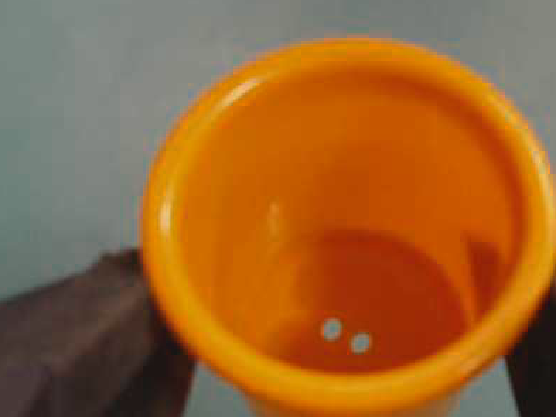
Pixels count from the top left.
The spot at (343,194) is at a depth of 152 mm.
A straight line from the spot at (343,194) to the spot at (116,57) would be 176 mm long.
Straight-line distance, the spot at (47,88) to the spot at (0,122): 19 mm.
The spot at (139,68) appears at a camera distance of 304 mm.
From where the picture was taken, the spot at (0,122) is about 298 mm away.
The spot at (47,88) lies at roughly 304 mm from the camera.
